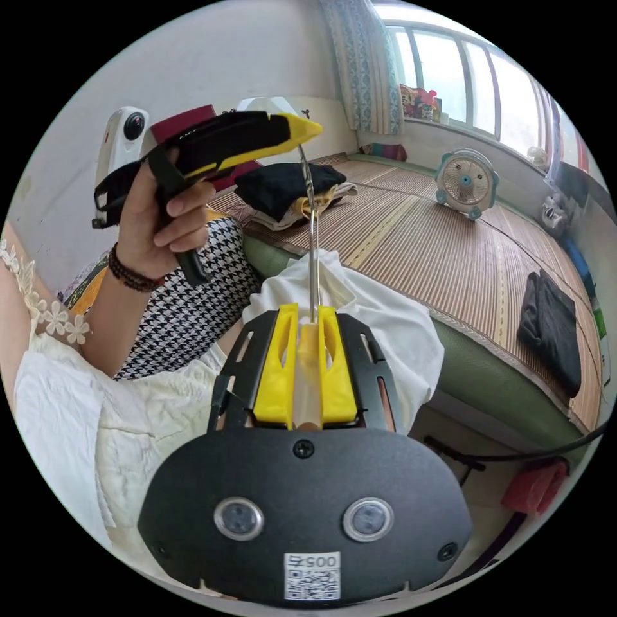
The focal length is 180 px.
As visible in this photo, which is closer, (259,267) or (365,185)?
(259,267)

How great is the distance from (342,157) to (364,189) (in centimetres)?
97.6

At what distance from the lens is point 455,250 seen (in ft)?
1.62

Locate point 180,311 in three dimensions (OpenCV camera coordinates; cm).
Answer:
(-45.9, 0.0, 54.1)

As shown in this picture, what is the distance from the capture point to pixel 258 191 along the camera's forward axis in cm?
54.5

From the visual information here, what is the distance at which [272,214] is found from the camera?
558 millimetres

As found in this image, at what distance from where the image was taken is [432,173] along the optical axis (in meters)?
1.11

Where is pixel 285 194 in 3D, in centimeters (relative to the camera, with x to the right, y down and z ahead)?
(-8.1, -39.0, 52.6)

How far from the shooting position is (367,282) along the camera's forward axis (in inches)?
14.00

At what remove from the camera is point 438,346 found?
10.73 inches

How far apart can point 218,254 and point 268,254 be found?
18.0 cm

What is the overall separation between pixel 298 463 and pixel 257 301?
0.34 m

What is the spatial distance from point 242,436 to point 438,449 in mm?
1019

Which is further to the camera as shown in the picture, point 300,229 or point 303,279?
point 300,229

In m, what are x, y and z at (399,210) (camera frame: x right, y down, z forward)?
(0.394, -0.442, 0.662)

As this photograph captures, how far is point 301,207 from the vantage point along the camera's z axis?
0.56 metres

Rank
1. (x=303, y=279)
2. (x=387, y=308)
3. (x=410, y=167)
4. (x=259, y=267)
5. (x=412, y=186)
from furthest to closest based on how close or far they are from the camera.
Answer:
(x=410, y=167) > (x=412, y=186) > (x=259, y=267) > (x=303, y=279) > (x=387, y=308)

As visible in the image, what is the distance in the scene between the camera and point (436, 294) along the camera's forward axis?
16.17 inches

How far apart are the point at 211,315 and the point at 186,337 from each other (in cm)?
13.6

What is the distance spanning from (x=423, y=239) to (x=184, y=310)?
0.90 m

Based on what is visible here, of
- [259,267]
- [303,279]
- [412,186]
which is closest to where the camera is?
[303,279]

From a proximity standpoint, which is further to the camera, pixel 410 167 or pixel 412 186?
pixel 410 167

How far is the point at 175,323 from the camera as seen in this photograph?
1.769ft
